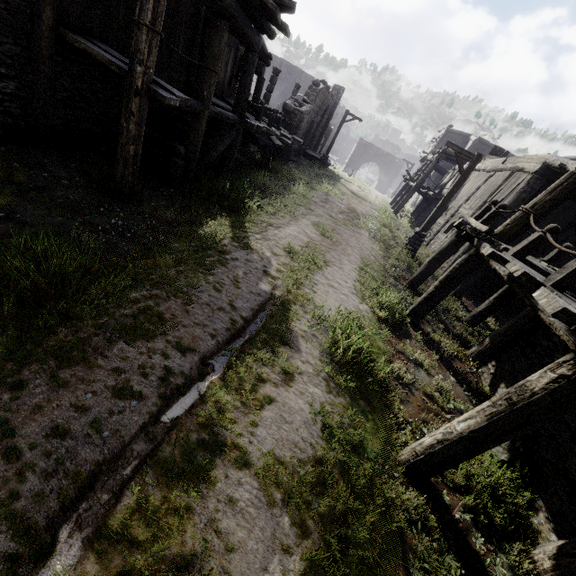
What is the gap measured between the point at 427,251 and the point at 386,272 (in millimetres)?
7099

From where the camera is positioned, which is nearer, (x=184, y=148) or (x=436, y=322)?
(x=184, y=148)

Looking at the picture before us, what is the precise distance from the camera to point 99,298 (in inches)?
154

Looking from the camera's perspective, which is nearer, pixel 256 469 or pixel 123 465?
pixel 123 465

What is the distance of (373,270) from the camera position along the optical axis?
31.4 ft

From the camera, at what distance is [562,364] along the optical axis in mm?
2941

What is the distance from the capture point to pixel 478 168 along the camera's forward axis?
17.9 meters

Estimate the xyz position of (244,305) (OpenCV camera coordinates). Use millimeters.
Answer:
(-778, 313, 5133)

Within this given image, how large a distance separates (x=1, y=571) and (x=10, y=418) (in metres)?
1.08

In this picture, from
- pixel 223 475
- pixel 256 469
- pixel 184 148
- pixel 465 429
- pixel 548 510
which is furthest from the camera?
pixel 184 148

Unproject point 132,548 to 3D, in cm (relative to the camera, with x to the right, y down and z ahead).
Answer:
(-118, 198, 219)

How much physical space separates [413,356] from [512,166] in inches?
502

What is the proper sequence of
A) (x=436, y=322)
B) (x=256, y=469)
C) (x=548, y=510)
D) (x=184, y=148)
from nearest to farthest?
(x=256, y=469) → (x=548, y=510) → (x=184, y=148) → (x=436, y=322)

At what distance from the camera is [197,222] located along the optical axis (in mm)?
6969

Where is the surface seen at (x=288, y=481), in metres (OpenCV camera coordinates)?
(0.00, 2.05, 3.04)

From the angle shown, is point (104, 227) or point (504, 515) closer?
point (504, 515)

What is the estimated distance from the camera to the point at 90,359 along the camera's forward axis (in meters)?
3.16

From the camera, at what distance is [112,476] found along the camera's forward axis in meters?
2.48

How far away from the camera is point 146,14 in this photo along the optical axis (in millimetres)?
5059

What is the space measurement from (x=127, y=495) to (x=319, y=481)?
6.28ft

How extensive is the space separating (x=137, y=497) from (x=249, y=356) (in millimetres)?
1933

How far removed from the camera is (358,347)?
5.28 m

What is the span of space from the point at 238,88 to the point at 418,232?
9343 mm
